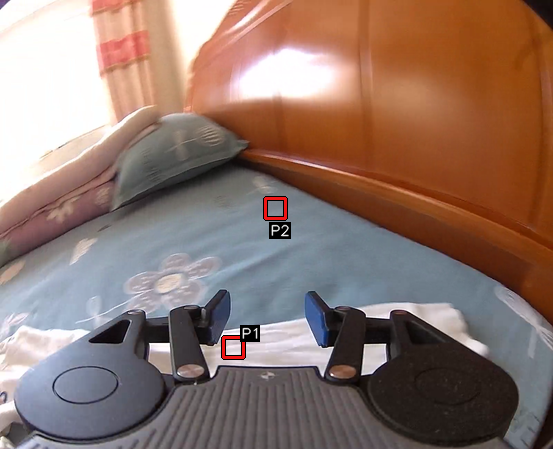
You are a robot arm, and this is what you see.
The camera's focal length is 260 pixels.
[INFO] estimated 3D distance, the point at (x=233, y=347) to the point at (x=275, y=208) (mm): 303
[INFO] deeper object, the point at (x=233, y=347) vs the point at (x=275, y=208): point at (x=275, y=208)
